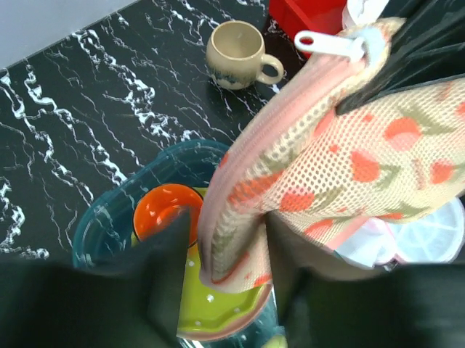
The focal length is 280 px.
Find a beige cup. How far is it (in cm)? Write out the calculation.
Pixel: (228, 63)
Edge pixels: (238, 21), (248, 85)
Span in pixels = √((248 − 238)² + (85 − 21)²) = 65 px
Real span ≈ 10.6 cm
Depth = focal length × real span ÷ span in pixels = 280 × 10.6 ÷ 65 = 45.7 cm
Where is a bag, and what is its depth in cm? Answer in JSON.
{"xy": [359, 141], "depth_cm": 15.4}
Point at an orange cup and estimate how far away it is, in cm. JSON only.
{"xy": [158, 206], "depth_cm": 38.4}
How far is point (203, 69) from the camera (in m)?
0.54
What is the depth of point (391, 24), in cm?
12.0
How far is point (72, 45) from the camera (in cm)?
53.8
